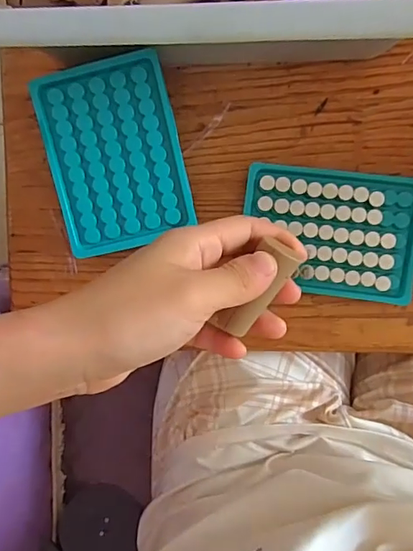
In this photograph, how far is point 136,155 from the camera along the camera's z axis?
1.160 ft

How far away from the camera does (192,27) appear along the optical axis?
0.905 feet

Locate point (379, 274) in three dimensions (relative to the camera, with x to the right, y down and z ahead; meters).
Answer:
(0.130, -0.001, 0.369)

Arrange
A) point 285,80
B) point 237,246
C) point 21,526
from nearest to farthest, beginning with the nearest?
point 237,246
point 285,80
point 21,526

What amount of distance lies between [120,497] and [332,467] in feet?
0.810

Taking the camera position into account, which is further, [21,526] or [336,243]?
[21,526]

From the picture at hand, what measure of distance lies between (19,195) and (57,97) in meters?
0.098

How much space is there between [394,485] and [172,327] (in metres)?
0.262

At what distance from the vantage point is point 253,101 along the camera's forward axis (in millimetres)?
382

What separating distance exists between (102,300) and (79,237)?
0.590 ft

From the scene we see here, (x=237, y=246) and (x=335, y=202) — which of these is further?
(x=335, y=202)

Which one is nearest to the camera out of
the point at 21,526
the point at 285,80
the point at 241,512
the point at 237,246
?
the point at 237,246

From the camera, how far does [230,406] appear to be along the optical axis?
0.390 metres

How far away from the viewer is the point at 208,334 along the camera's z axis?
0.252m

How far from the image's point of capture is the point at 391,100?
37.6 cm

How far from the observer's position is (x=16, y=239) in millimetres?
401

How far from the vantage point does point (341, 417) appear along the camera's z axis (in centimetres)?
39.4

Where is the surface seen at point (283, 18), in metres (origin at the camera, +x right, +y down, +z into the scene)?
(0.043, -0.146, 0.280)

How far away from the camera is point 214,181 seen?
0.389 meters

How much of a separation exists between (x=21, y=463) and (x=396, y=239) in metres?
0.381

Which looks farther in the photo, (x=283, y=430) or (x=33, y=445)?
(x=33, y=445)

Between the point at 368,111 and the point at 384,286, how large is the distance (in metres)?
0.135

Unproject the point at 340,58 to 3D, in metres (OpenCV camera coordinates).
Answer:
(0.101, -0.165, 0.375)
